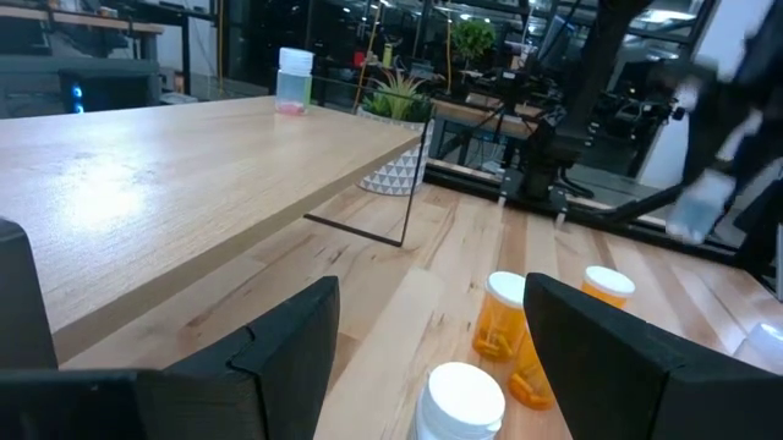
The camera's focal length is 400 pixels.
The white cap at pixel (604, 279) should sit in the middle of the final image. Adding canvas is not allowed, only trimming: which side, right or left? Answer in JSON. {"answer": "left"}
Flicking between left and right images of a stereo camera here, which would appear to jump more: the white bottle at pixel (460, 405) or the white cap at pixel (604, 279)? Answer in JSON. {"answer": "the white bottle"}
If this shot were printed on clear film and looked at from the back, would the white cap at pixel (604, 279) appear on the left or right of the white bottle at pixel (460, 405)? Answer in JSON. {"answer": "left"}
